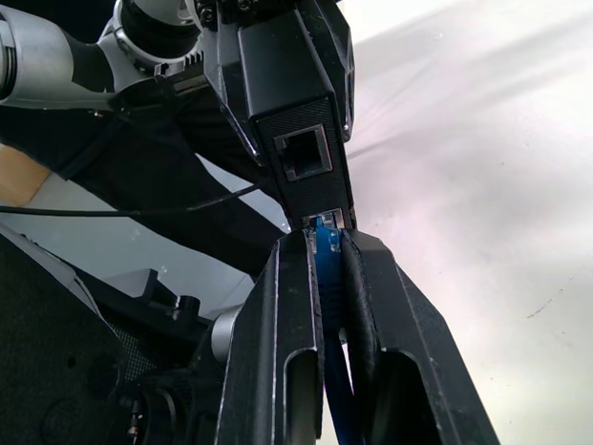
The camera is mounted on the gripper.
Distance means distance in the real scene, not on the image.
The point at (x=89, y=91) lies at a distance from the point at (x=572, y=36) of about 13.6 inches.
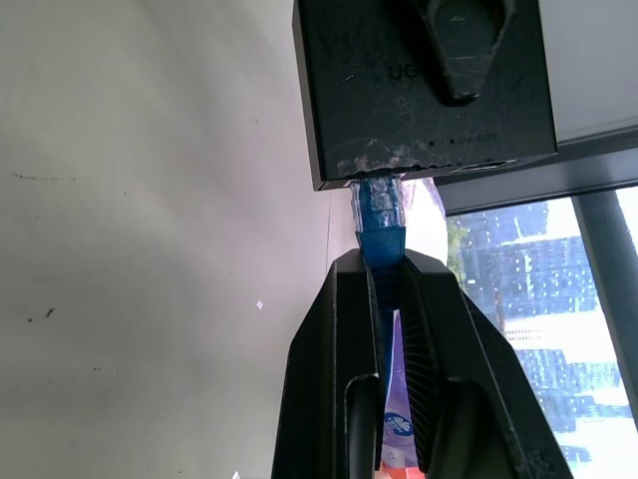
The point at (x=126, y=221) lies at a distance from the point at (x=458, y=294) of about 4.3 inches.
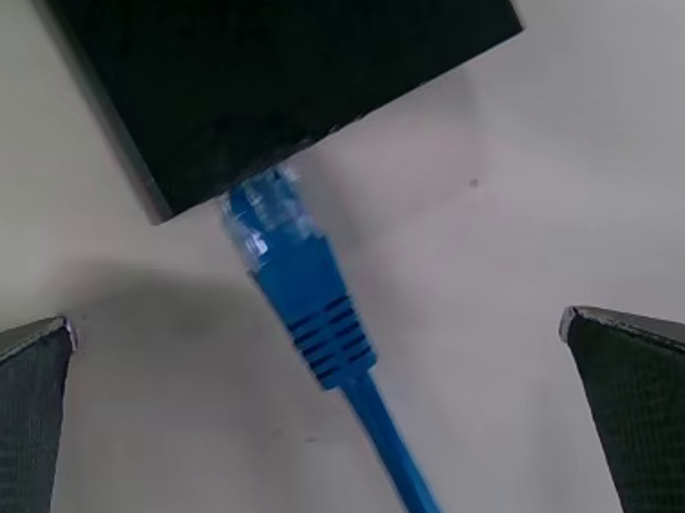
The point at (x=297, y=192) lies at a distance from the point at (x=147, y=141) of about 1.2 inches.
